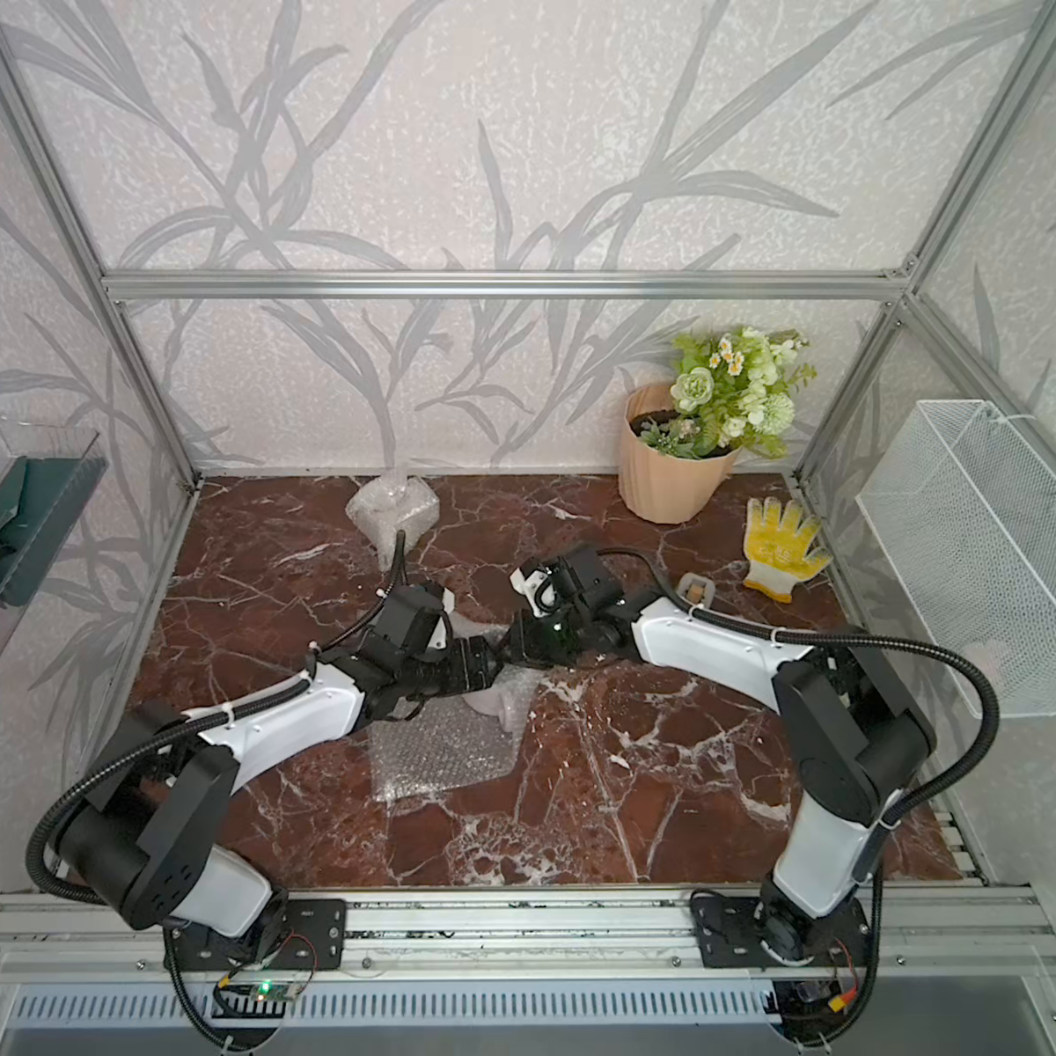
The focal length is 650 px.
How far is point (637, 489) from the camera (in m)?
1.104
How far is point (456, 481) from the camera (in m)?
1.227
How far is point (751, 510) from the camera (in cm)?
117.2
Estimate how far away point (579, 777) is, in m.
0.874
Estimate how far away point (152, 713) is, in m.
0.475
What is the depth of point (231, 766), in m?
0.454
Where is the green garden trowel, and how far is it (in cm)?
(36, 507), 74.0 cm
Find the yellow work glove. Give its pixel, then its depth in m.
(776, 548), 1.114 m
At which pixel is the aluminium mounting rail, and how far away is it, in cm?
(605, 936), 76.5 cm
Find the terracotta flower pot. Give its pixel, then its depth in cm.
(647, 473), 105.1 cm
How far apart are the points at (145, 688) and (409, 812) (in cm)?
43.6
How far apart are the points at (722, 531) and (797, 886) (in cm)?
64.3
